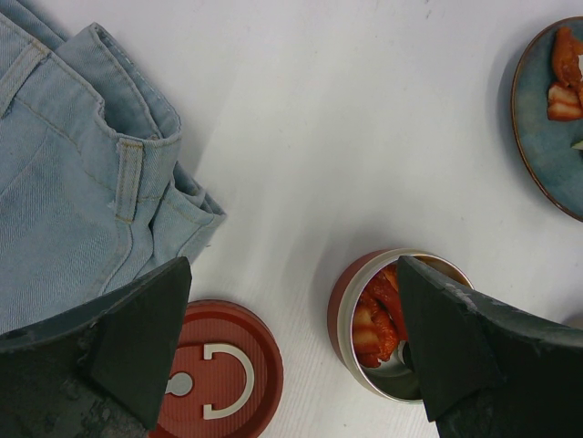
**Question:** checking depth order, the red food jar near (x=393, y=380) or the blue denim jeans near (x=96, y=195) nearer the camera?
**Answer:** The blue denim jeans

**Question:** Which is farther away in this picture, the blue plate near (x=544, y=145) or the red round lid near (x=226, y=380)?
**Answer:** The blue plate

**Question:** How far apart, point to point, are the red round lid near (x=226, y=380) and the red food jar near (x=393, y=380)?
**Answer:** Approx. 5.2 inches

